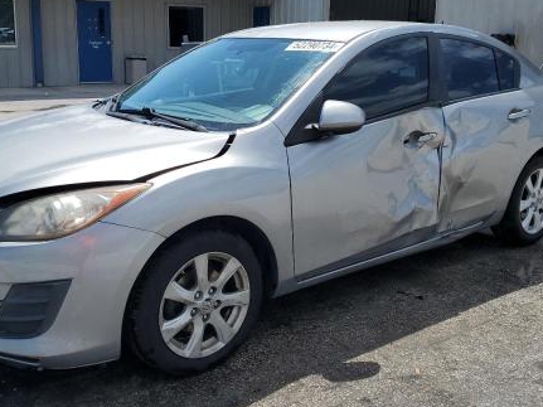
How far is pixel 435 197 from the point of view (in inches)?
160

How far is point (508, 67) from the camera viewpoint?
4.72m

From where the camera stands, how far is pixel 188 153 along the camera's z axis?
306cm

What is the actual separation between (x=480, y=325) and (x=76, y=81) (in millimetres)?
17215

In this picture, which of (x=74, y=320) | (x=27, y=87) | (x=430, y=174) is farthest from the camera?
(x=27, y=87)

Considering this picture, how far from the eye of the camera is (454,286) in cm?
435

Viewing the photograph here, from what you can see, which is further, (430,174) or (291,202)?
(430,174)

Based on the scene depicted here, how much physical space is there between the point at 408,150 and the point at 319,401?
157 cm

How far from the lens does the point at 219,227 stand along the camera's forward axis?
309 centimetres

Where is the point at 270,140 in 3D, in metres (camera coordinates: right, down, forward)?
(-0.01, -0.31, 3.27)

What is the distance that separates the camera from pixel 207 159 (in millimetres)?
3054

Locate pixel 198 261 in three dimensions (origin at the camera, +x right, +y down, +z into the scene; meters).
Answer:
(-0.33, 0.26, 3.00)

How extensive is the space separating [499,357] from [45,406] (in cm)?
220

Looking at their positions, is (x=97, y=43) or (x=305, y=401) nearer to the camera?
(x=305, y=401)

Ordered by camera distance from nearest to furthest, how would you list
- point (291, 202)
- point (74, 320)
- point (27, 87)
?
point (74, 320), point (291, 202), point (27, 87)

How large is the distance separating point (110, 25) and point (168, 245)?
58.4 feet

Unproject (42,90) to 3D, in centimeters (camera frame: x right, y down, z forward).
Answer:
(-600, -297, 1732)

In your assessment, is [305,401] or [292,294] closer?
[305,401]

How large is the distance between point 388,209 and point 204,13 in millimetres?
18707

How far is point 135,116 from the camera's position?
147 inches

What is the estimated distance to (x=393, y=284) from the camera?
4.34 m

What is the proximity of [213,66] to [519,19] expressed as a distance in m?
12.1

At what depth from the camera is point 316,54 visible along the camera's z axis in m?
3.73
